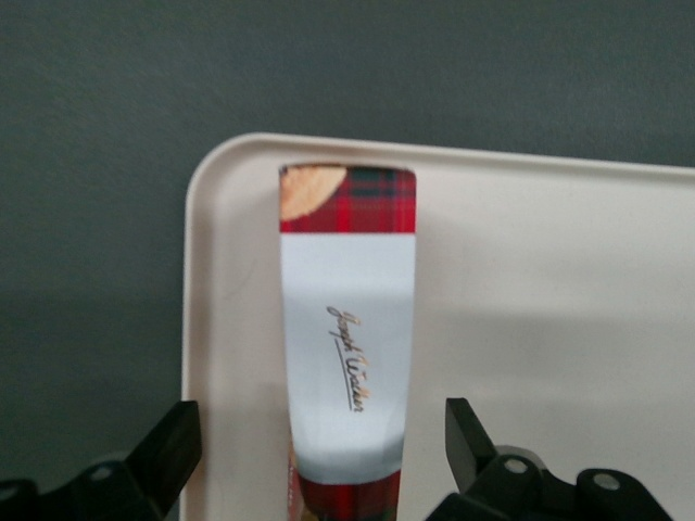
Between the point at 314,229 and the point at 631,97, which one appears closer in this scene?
the point at 314,229

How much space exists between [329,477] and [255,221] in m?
0.12

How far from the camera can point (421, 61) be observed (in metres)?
0.20

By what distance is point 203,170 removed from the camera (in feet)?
0.61

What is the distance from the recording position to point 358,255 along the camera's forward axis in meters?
0.12

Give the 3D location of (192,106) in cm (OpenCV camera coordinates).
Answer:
(-7.2, -7.3, 19.2)

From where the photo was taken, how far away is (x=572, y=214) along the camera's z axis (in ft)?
0.69

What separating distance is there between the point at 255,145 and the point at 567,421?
214mm

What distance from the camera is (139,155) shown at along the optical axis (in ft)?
0.64

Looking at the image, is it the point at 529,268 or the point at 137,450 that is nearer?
the point at 137,450

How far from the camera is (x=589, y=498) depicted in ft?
0.30

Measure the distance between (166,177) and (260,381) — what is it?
0.354ft

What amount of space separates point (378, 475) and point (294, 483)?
0.098 feet

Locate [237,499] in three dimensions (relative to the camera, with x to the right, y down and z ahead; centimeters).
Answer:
(-5.8, 12.1, 21.6)

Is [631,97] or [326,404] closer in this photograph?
[326,404]

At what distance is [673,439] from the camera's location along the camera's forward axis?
0.23 m

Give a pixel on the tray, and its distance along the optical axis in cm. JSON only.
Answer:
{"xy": [543, 282], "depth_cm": 21.5}

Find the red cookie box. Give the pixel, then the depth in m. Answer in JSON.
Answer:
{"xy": [348, 347], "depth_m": 0.125}

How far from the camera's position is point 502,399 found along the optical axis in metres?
0.22
